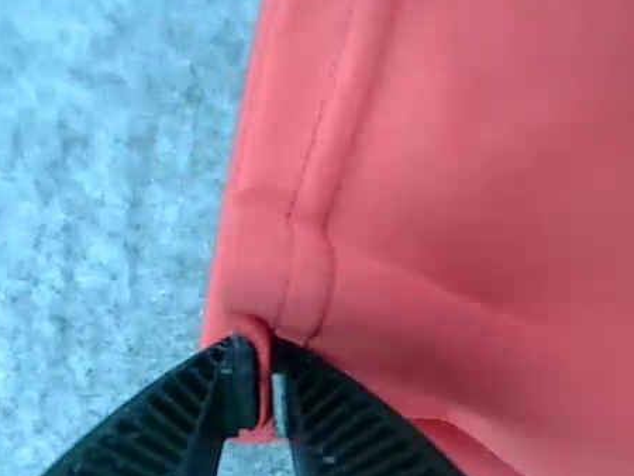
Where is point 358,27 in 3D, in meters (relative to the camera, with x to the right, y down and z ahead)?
(0.007, -0.035, 0.107)

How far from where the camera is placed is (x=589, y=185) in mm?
121

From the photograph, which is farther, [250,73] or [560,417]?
[560,417]

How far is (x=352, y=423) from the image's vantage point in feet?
0.322

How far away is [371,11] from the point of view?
106 mm

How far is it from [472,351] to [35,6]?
4.00 inches

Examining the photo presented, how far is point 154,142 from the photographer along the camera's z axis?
0.369ft

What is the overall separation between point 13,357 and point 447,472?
3.48 inches

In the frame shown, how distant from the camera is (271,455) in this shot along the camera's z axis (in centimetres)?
14.0

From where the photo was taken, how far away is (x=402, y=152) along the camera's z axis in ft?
0.378

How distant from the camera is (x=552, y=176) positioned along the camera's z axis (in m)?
0.119

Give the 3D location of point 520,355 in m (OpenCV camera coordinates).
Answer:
(0.041, 0.024, 0.132)

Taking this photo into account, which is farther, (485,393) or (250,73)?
(485,393)

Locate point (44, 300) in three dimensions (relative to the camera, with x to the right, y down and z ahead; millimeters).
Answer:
(-53, 12, 123)

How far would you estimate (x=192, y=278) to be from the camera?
0.402ft

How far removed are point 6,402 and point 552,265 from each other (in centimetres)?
11.4

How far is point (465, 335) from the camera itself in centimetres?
12.9

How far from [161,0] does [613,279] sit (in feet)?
0.322

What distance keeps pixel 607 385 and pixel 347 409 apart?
6.4 cm
